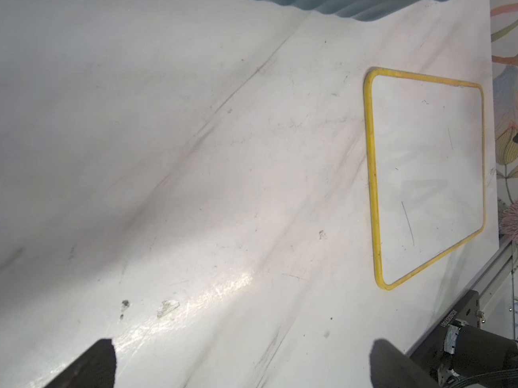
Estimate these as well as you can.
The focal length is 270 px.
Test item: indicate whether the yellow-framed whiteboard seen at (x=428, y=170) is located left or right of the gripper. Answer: right
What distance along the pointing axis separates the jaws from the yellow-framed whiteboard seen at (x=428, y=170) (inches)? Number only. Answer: 9.6
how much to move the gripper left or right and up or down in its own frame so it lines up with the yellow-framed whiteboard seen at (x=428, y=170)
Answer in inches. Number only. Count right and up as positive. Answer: 8.8, -0.9
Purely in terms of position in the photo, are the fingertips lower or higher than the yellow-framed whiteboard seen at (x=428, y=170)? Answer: lower
